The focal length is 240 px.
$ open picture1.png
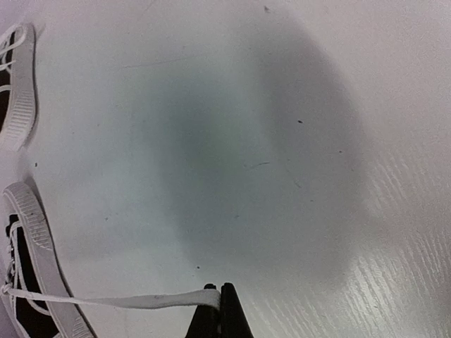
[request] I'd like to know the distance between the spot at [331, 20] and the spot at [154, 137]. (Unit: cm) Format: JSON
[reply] {"estimate_cm": 13.3}
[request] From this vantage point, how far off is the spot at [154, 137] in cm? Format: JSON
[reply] {"estimate_cm": 15.8}
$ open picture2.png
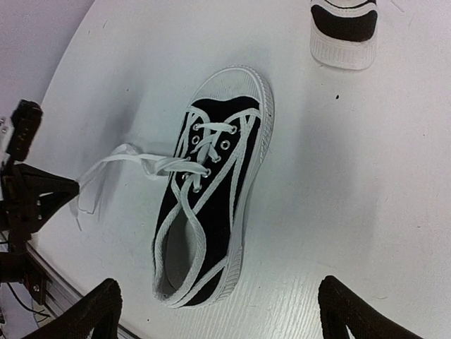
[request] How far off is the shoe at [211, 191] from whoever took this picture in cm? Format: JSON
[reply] {"estimate_cm": 18.3}
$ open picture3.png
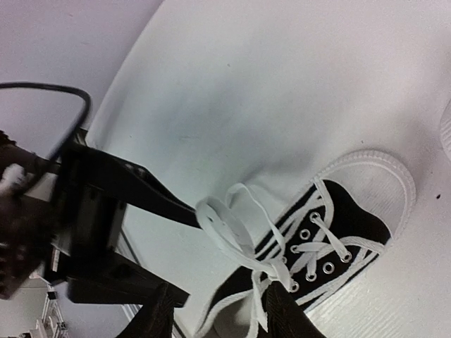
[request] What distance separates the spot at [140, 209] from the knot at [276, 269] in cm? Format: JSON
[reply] {"estimate_cm": 28.7}
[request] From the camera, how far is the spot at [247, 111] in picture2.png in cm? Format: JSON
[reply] {"estimate_cm": 21.1}
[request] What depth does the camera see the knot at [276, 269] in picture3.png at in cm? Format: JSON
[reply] {"estimate_cm": 15.5}
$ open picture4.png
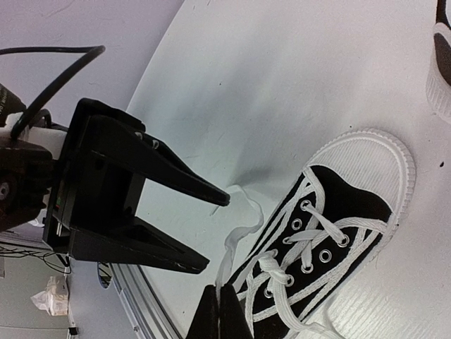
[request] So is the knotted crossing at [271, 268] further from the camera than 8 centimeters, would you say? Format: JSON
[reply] {"estimate": true}
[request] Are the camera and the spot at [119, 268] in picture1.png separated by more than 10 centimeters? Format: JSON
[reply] {"estimate": true}
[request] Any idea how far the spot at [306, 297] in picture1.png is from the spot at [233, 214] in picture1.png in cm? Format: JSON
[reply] {"estimate_cm": 6.5}
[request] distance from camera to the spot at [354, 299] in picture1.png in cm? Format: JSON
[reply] {"estimate_cm": 10.7}
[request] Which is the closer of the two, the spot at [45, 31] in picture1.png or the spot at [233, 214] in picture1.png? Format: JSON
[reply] {"estimate": "spot at [233, 214] in picture1.png"}
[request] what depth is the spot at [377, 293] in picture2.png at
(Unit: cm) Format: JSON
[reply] {"estimate_cm": 17.2}
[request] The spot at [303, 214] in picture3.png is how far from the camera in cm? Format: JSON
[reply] {"estimate_cm": 18.5}
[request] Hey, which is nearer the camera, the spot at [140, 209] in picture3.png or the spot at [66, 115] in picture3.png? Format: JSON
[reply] {"estimate": "spot at [140, 209] in picture3.png"}
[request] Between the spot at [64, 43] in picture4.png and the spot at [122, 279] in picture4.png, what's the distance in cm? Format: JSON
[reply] {"estimate_cm": 55.6}
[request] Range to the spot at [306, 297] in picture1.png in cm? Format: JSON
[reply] {"estimate_cm": 11.9}
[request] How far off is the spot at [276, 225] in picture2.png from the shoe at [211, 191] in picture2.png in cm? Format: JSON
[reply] {"estimate_cm": 8.2}
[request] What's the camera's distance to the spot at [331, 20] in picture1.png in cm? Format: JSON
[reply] {"estimate_cm": 10.7}
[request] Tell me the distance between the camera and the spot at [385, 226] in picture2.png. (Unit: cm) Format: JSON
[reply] {"estimate_cm": 18.4}
